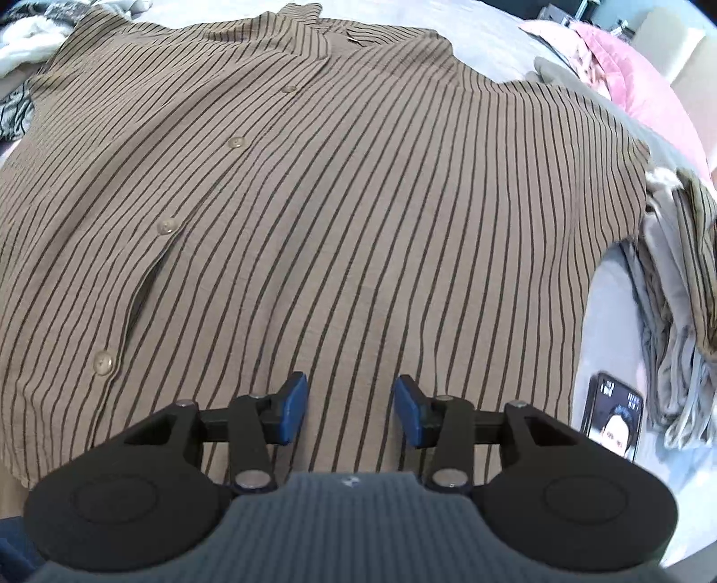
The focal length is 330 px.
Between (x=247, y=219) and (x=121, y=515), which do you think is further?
(x=247, y=219)

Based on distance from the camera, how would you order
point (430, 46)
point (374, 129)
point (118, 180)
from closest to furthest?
point (118, 180) < point (374, 129) < point (430, 46)

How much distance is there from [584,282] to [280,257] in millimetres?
238

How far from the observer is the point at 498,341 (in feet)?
0.639

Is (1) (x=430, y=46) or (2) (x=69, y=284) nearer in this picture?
(2) (x=69, y=284)

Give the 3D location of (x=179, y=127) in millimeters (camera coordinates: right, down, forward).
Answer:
(-161, -164, 248)

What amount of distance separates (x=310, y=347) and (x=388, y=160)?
6.68 inches

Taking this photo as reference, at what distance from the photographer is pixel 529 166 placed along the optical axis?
28.2 centimetres

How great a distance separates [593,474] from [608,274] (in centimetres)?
31.5

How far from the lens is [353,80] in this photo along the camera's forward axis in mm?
318

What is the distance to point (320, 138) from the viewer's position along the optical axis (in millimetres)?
259

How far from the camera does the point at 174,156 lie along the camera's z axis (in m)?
0.232

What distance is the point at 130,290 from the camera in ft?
0.545

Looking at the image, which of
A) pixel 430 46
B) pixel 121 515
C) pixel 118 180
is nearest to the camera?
pixel 121 515

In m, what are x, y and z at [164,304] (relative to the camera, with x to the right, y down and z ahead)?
(-0.110, 0.000, 0.173)

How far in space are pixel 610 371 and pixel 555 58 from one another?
98.1 cm

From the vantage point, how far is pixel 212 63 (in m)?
0.306

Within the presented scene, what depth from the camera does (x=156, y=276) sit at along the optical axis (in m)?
0.181

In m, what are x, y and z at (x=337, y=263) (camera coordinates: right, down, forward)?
(-0.011, -0.025, 0.202)

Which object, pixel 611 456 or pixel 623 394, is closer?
pixel 611 456

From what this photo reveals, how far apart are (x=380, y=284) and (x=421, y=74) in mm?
329

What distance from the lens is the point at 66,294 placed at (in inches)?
6.46

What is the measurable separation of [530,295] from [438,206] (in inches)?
3.71
